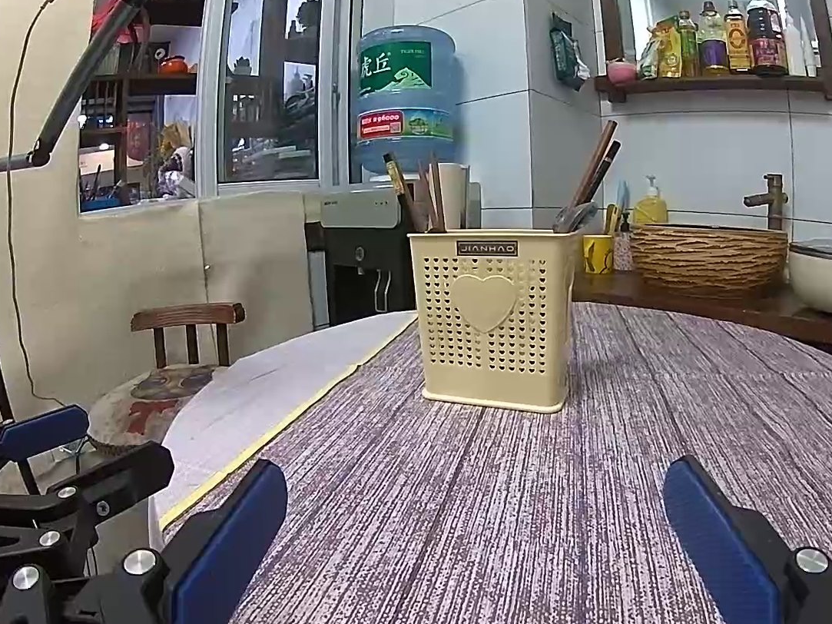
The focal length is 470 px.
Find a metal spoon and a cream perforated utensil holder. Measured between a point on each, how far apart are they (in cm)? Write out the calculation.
Metal spoon: at (575, 216), depth ≈ 39.8 cm
Cream perforated utensil holder: at (494, 320), depth ≈ 40.3 cm
Difference across the image ≈ 11.4 cm
Depth difference = 40.3 - 39.8 = 0.5 cm
Straight-line distance = √(difference across the image² + depth difference²) = √(11.4² + 0.5²) = 11.4 cm
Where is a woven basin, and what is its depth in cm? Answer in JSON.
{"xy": [709, 258], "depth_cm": 84.7}
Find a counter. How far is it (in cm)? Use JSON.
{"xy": [744, 308], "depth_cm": 79.4}
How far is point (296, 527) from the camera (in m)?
0.249
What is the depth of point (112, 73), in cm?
80.1
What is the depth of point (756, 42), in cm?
89.2
